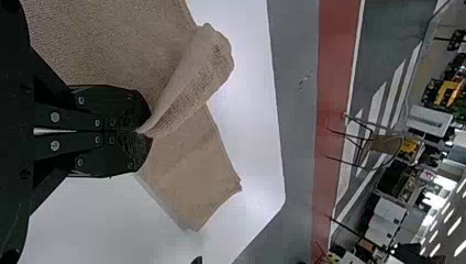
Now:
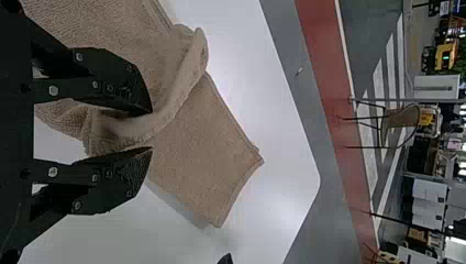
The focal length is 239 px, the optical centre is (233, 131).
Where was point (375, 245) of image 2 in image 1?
[326, 246]
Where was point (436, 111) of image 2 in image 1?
[421, 142]
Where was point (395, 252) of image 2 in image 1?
[341, 255]
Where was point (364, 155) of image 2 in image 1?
[341, 165]
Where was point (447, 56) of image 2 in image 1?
[449, 94]
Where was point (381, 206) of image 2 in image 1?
[342, 214]
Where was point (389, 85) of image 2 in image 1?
[386, 109]
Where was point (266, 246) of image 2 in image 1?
[226, 245]
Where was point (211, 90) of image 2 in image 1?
[215, 138]
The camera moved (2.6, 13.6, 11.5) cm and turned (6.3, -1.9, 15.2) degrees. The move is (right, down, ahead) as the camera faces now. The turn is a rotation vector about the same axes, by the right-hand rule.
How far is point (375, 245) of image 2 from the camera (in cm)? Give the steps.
Match in image 1: (326, 246)
Lens distortion: small
With the camera's turn undone = (326, 246) rotated by (-6.3, 1.9, -15.2) degrees = (373, 250)
Shift in y = 250 - 245 = 5 px, too small to triangulate
Depth ≈ 538.9 cm
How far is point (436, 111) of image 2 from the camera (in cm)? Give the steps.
Match in image 1: (421, 142)
Lens distortion: small
With the camera's turn undone = (421, 142) rotated by (-6.3, 1.9, -15.2) degrees = (434, 117)
Shift in y = 117 - 111 = 6 px, too small to triangulate
Depth ≈ 675.0 cm
